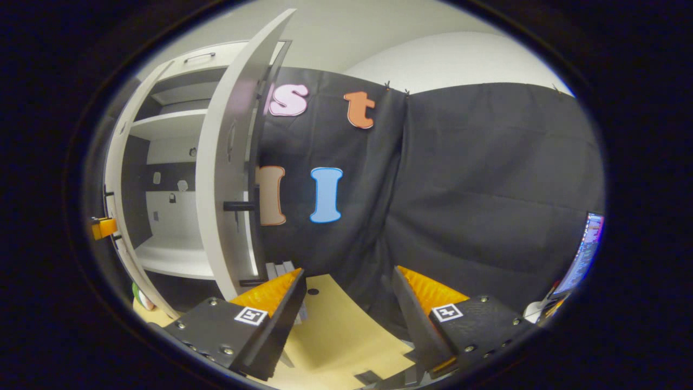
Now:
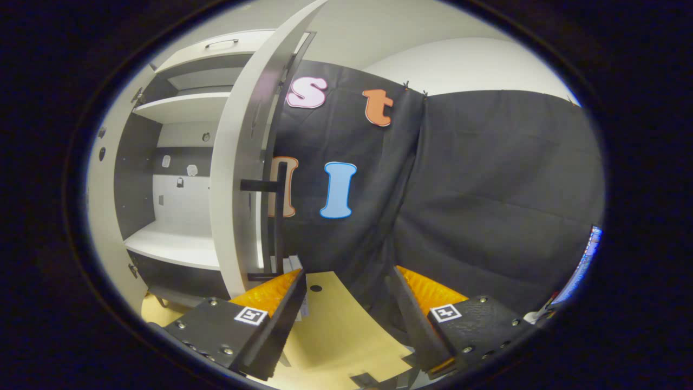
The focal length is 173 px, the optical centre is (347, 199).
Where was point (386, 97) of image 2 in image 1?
[367, 99]
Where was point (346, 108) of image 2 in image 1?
[328, 112]
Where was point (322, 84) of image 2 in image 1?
[303, 91]
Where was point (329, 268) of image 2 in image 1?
[325, 271]
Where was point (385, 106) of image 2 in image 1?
[367, 108]
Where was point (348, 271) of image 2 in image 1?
[343, 272]
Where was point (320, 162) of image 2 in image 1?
[306, 168]
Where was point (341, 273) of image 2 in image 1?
[336, 275]
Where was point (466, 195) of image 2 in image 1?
[454, 191]
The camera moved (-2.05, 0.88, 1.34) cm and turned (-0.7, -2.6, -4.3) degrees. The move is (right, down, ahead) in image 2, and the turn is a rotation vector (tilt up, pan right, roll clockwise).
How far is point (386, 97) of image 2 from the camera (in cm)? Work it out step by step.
Match in image 1: (367, 99)
Lens distortion: too large to triangulate
Depth by eye ≈ 86.1 cm
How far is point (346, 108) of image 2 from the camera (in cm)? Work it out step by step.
Match in image 1: (328, 112)
Lens distortion: too large to triangulate
Depth by eye ≈ 79.3 cm
